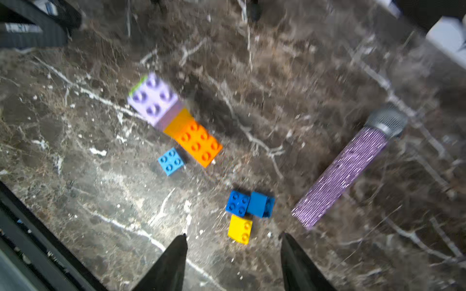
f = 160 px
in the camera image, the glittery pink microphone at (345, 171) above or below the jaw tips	above
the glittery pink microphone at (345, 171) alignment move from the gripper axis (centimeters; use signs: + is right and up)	[17.6, -5.4]
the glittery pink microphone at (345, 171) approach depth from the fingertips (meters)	0.151
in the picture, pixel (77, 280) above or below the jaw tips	below
